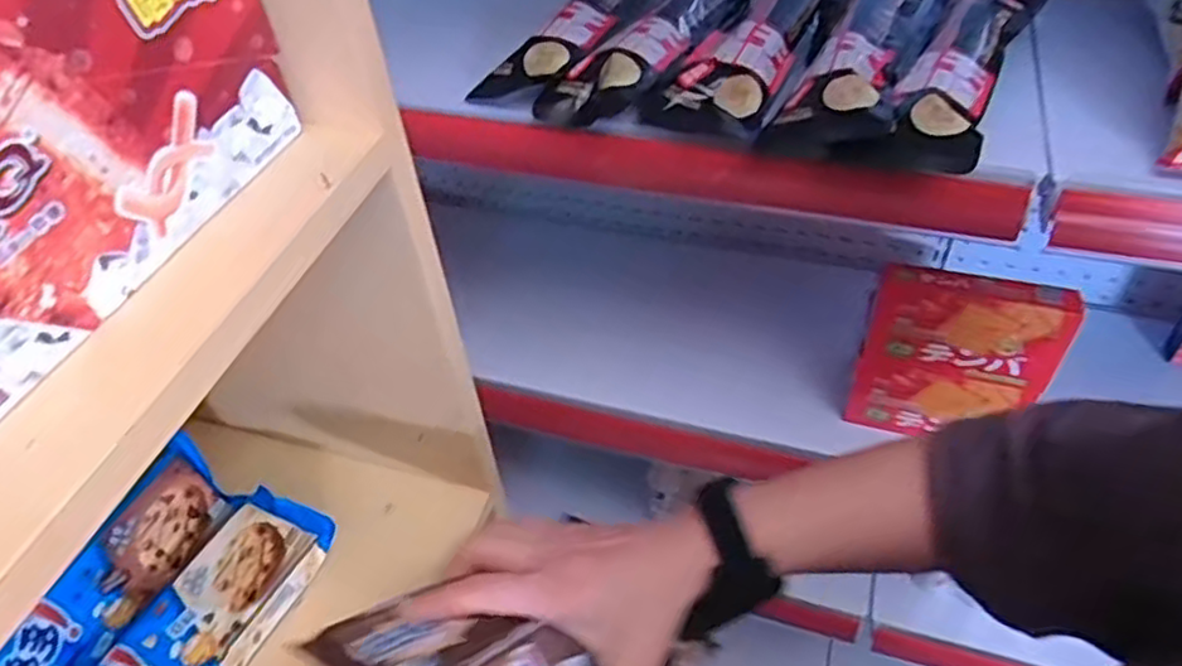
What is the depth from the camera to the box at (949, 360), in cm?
67.0
